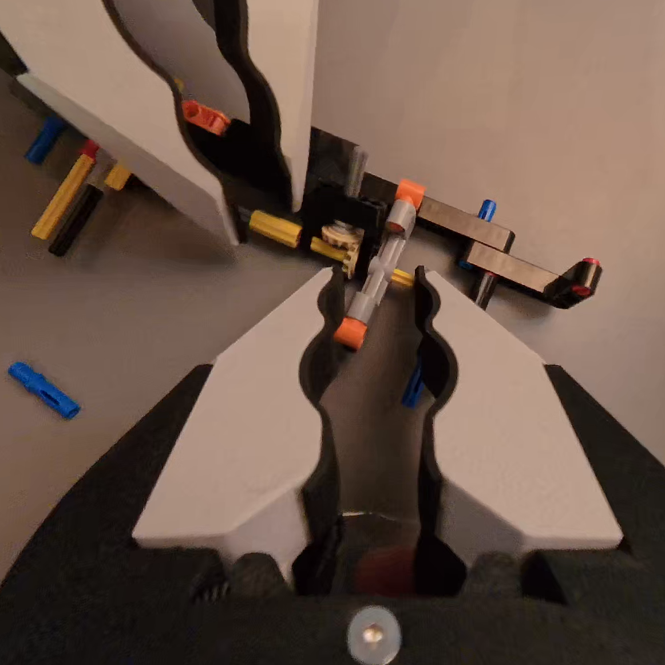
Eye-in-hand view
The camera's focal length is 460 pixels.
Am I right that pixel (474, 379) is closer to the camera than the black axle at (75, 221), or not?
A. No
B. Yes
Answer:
B.
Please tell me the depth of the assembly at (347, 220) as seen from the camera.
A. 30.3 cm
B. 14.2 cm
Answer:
B.
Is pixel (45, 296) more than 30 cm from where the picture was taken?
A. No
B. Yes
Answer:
A.
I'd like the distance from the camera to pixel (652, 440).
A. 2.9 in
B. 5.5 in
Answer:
B.
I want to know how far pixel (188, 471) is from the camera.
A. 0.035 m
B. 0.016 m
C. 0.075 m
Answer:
C.
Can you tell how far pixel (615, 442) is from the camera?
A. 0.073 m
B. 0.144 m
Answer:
A.
